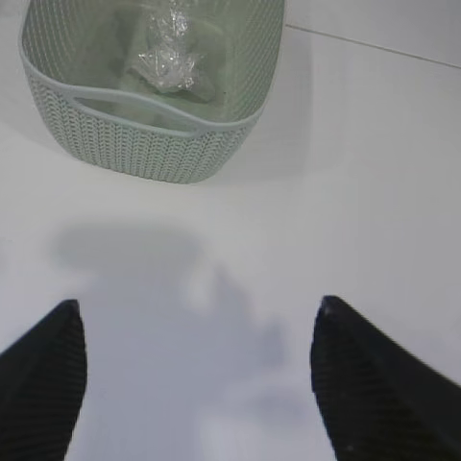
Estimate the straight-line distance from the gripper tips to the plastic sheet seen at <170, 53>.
~10.8 in
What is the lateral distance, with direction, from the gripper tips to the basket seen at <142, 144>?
left: 1.2 in
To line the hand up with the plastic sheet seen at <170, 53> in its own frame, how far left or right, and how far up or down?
left: 0.6 in, up: 1.4 in
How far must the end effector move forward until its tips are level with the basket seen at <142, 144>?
~7.1 in
